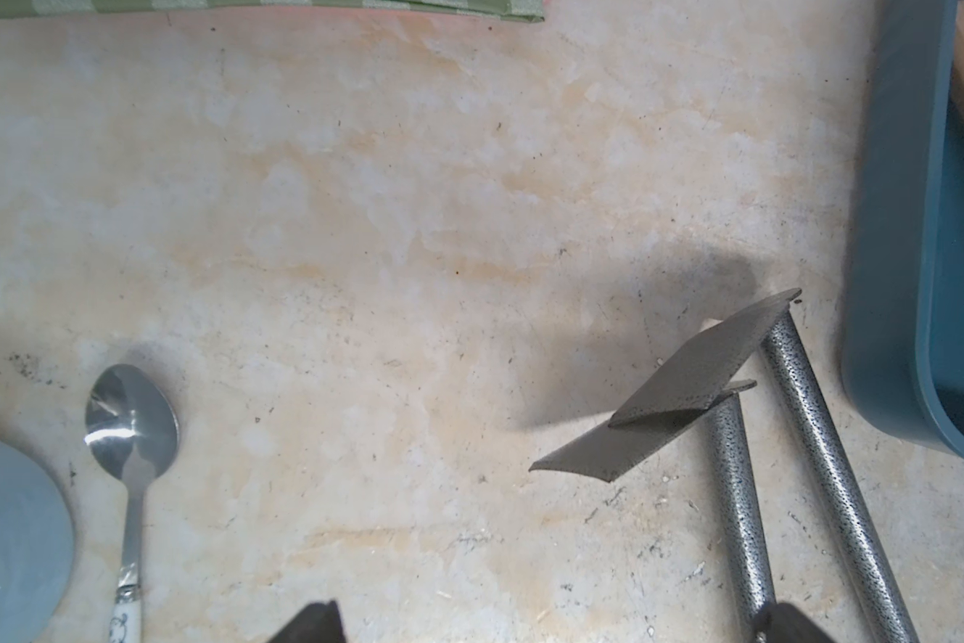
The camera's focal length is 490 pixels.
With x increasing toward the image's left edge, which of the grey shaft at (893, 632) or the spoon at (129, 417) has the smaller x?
the grey shaft
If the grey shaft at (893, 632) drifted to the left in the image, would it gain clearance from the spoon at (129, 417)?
no
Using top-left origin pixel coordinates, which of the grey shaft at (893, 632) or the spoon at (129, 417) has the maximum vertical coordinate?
the grey shaft
